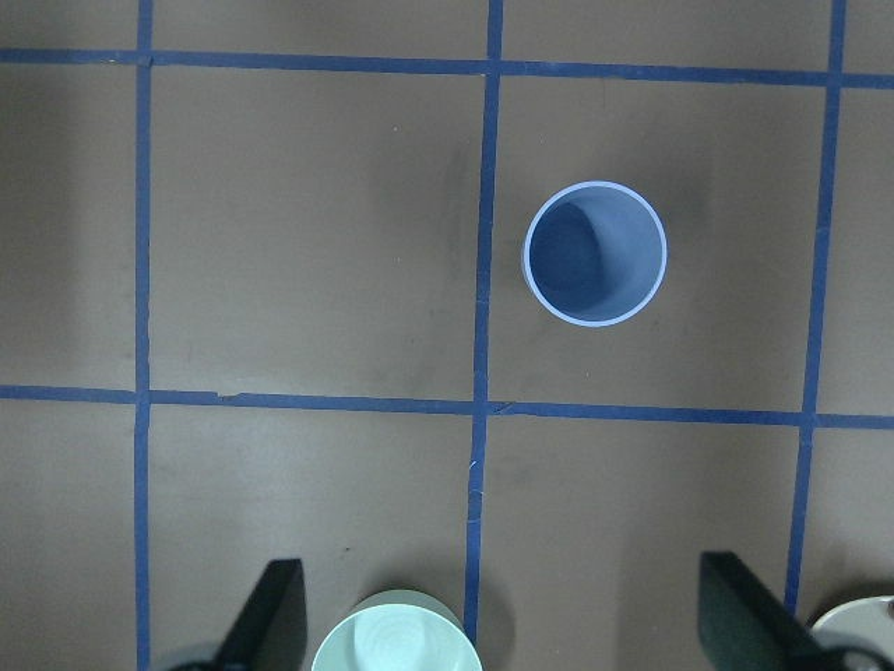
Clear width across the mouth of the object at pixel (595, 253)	73 mm
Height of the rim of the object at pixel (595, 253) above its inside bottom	101 mm
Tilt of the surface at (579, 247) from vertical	82 deg
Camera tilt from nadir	6 deg
